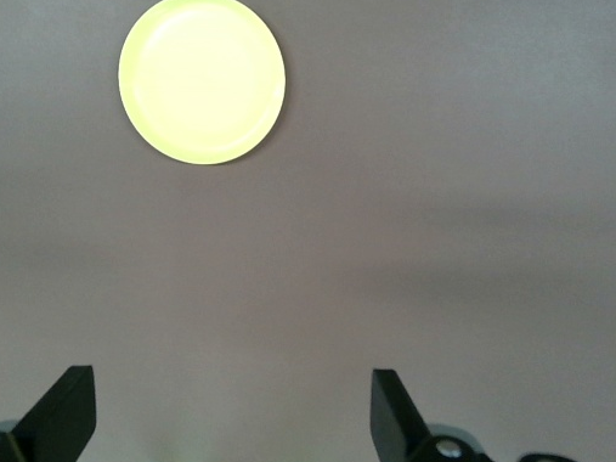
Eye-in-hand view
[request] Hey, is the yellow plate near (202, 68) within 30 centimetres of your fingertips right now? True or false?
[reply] False.
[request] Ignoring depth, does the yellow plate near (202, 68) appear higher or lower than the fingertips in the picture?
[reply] Higher.
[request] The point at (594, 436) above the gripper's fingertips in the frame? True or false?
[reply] False.
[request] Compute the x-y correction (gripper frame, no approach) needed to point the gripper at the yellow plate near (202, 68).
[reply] 6.1 centimetres to the left, 17.5 centimetres up.
